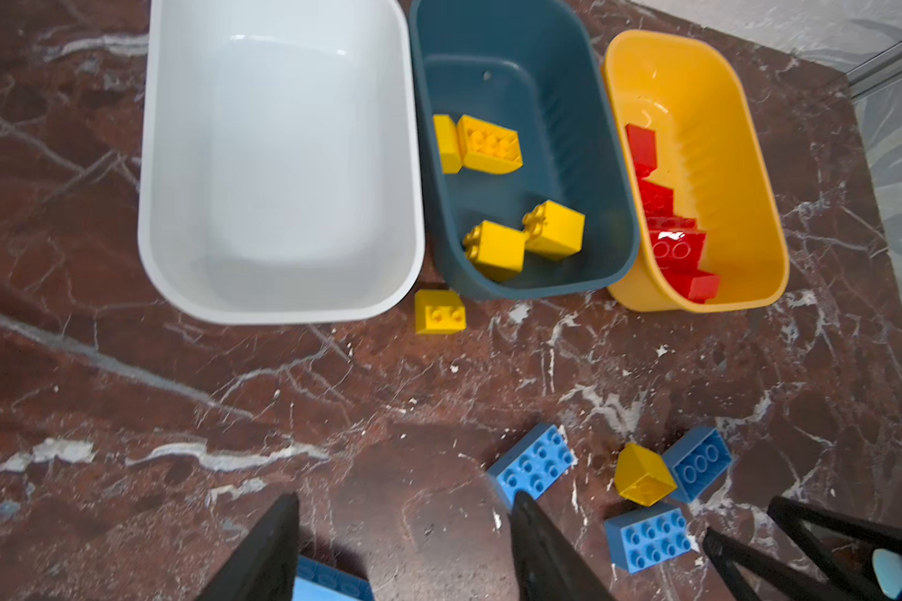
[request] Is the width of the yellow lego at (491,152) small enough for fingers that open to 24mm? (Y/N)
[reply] N
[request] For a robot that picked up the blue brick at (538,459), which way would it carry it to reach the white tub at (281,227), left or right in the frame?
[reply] left
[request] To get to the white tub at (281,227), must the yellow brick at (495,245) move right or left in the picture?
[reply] left
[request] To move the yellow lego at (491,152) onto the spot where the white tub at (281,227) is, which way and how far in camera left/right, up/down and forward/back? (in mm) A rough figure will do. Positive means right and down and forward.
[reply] -170, +68, -34
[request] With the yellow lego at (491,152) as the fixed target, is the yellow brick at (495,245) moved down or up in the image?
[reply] up
